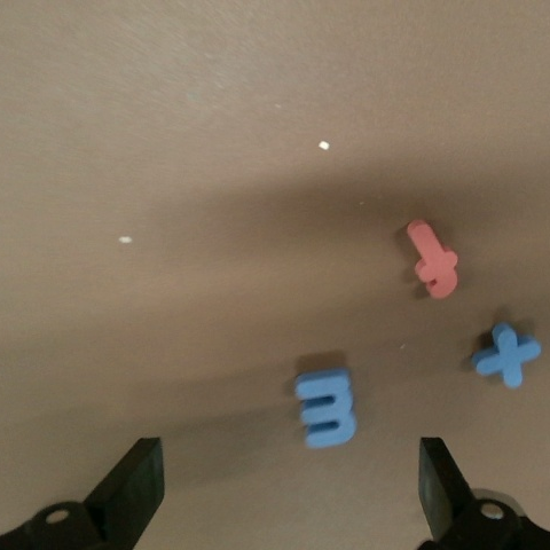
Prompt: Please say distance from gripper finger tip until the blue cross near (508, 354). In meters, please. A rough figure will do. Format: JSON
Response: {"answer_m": 0.11}

